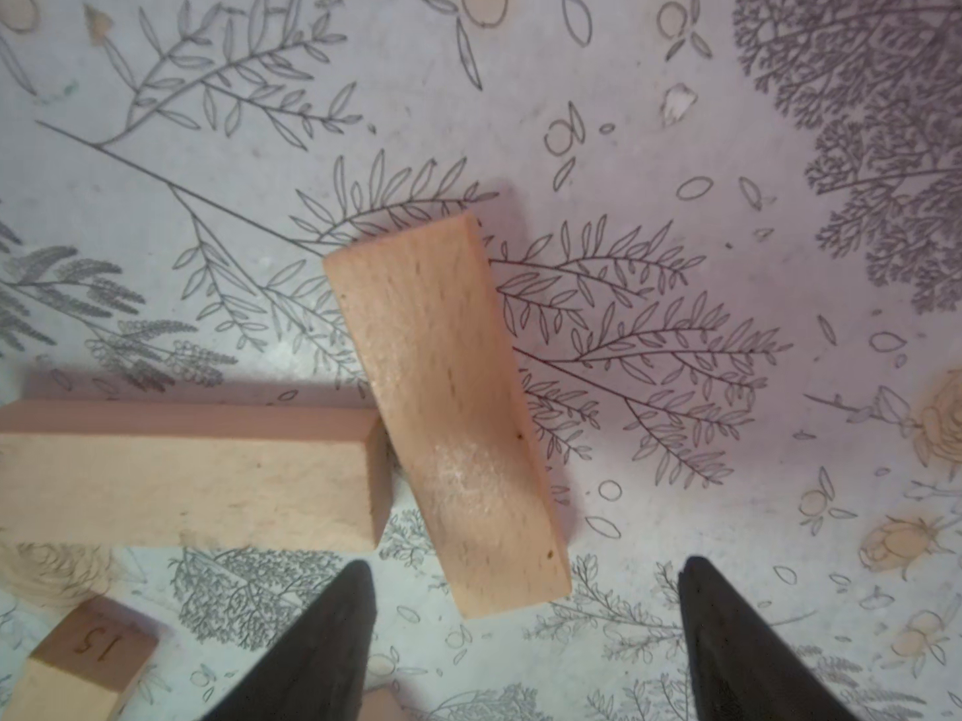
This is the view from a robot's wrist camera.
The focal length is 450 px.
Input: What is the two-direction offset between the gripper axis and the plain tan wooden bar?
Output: Along its own axes, the gripper should go toward the plain tan wooden bar by 0.017 metres left and 0.036 metres up.
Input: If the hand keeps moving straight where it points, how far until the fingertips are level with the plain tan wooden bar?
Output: The plain tan wooden bar lies ahead of the gripper tips, along the gripper axis, by 0.016 metres.
